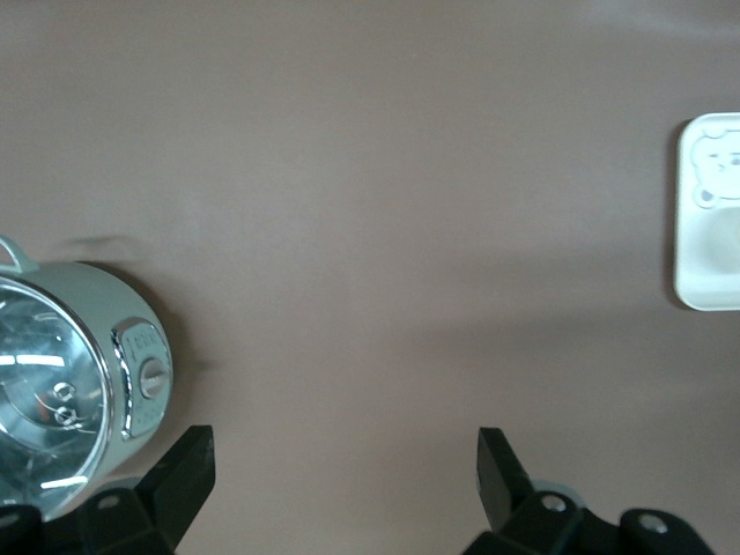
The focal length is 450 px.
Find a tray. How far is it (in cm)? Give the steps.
Location: (708, 214)
Endpoints: (706, 115), (706, 310)
Size in the image = 310 - 115 = 195 px
Real size ≈ 22.2 cm
Distance from the camera = focal length * real size / size in the image = 450 * 22.2 / 195 = 51.2 cm
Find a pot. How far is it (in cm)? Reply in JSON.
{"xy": [71, 393], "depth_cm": 48.2}
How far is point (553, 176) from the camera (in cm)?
51.5
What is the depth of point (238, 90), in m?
0.515
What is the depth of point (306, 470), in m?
0.546
